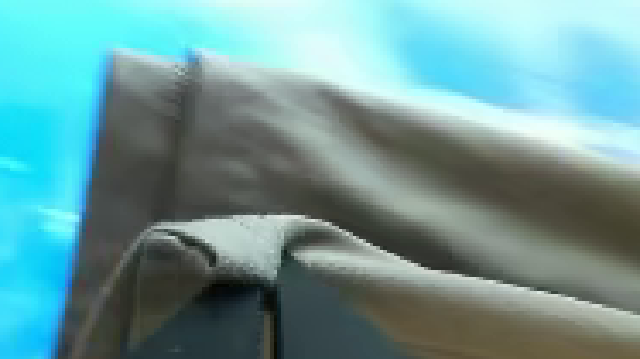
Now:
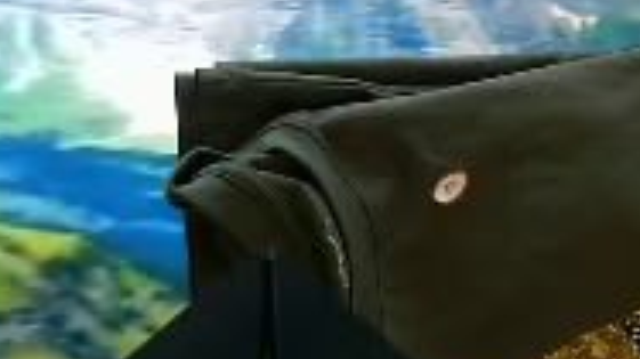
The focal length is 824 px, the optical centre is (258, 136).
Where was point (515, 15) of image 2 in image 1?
out of view
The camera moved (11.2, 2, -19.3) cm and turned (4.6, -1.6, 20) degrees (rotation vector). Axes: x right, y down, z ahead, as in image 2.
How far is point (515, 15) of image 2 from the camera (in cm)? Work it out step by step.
Same point in image 1: out of view, so can't triangulate
Estimated depth ≈ 48.8 cm
